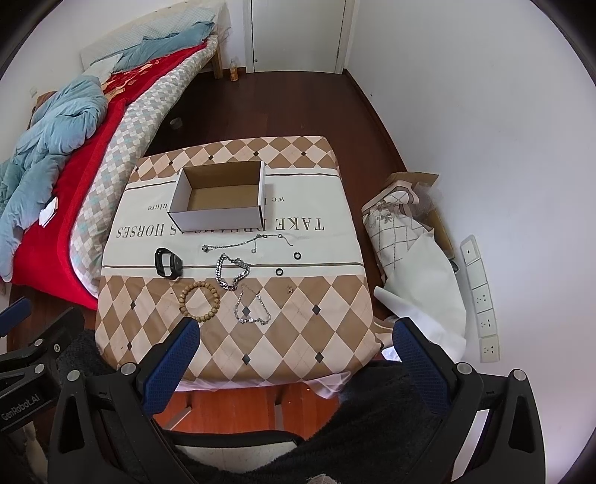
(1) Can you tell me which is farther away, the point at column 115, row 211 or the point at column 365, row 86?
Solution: the point at column 365, row 86
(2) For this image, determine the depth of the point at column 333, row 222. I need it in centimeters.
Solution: 45.8 cm
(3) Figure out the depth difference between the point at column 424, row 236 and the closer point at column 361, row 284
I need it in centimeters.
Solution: 34.4 cm
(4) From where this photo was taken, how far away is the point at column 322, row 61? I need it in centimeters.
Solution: 161.1 cm
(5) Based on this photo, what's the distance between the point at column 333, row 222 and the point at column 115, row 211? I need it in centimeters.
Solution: 60.9 cm
